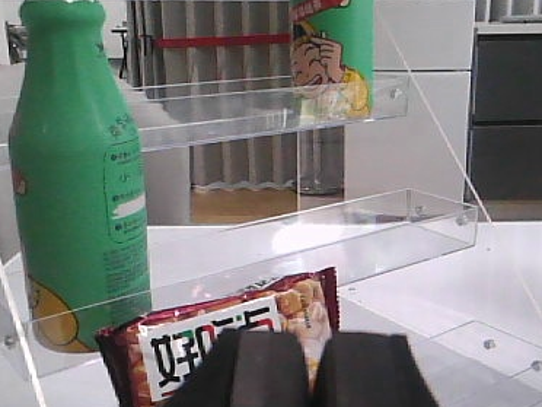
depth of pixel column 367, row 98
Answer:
552 mm
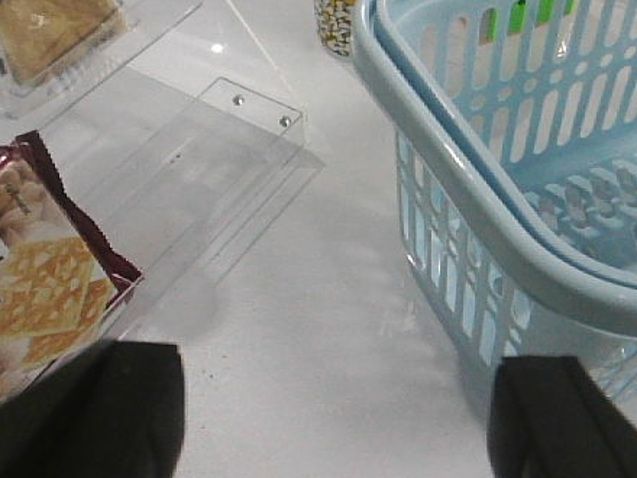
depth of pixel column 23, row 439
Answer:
83 mm
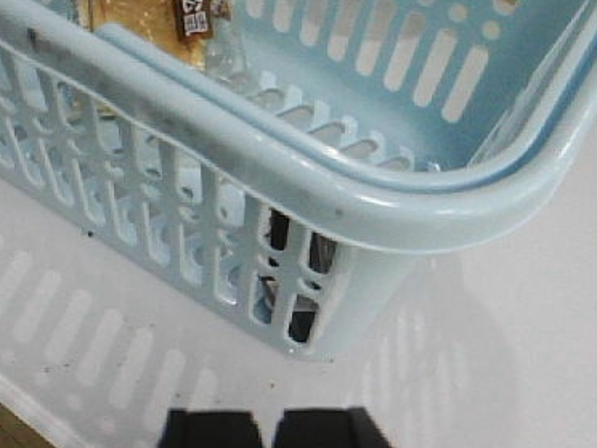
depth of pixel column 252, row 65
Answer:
489 mm
